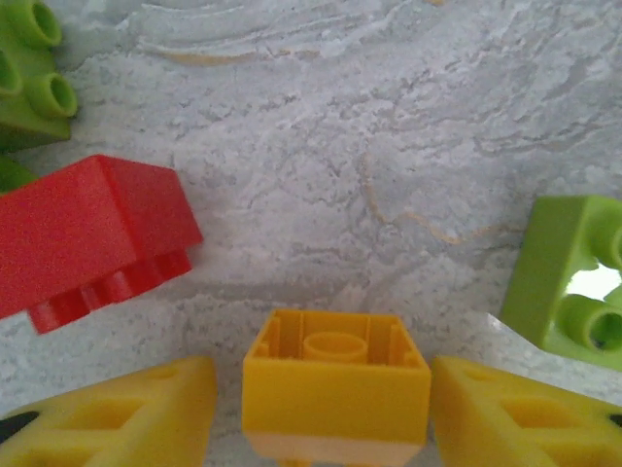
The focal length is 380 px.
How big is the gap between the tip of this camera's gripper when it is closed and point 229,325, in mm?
26

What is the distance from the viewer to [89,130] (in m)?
0.093

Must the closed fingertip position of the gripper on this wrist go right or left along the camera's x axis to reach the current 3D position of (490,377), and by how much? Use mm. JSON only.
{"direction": "right", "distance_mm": 34}

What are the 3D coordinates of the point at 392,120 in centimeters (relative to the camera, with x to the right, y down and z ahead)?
(1.8, -2.7, 9.0)

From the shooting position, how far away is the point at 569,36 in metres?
0.086

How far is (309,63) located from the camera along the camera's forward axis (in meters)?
0.090

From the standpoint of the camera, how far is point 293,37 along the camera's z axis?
0.293ft

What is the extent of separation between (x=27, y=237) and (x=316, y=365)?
0.054m

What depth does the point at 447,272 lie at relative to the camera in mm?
92

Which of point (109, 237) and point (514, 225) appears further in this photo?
point (514, 225)

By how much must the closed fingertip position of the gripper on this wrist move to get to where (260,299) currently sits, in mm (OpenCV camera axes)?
(-15, -19, 2)

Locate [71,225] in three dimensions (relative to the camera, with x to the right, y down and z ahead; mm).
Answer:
(-41, -1, 63)

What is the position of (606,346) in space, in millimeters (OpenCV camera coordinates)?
(55, 21, 71)

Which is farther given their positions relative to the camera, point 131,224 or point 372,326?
point 372,326

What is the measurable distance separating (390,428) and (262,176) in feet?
0.197

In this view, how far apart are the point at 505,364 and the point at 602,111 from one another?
0.209ft

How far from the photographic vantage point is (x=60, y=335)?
98 millimetres

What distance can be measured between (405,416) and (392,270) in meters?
0.036

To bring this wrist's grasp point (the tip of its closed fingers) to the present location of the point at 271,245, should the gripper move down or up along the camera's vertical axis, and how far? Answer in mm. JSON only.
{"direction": "up", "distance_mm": 32}

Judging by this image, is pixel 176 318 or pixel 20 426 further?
pixel 176 318

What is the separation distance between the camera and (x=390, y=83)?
89 millimetres

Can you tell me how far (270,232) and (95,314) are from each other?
1.98 inches

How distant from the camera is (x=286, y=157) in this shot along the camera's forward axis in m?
0.092

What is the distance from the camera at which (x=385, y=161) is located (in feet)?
0.297

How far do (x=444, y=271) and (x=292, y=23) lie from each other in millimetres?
69
